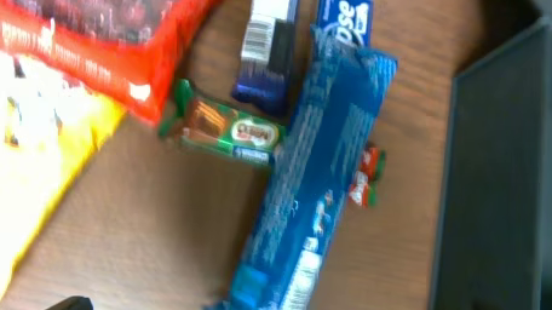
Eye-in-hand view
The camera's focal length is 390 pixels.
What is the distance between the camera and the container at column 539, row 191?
204 millimeters

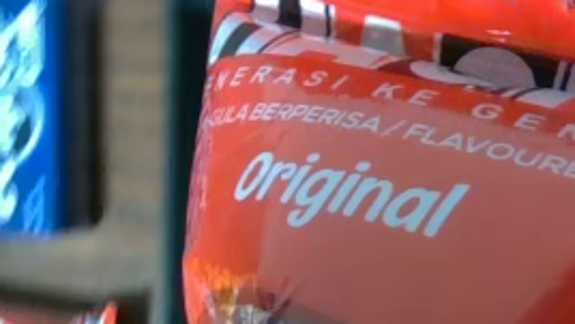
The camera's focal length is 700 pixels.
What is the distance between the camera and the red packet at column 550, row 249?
78 millimeters

